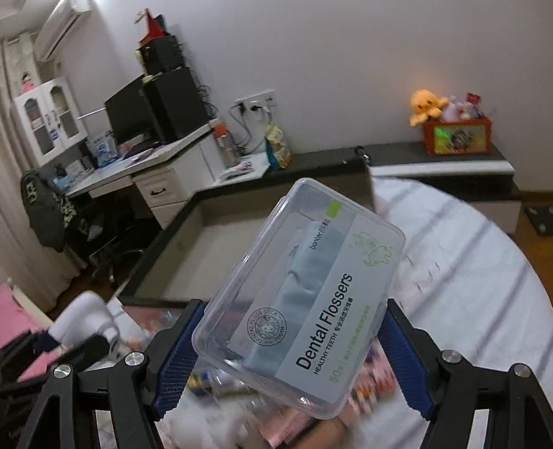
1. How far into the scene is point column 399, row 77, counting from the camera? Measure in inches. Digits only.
42.6
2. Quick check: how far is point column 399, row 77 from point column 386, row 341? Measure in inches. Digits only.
53.4
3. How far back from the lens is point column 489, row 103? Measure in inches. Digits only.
37.4
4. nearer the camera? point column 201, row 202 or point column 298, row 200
point column 298, row 200
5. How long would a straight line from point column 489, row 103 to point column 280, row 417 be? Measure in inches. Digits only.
59.6
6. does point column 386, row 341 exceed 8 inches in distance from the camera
no
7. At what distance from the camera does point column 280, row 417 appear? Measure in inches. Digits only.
5.5
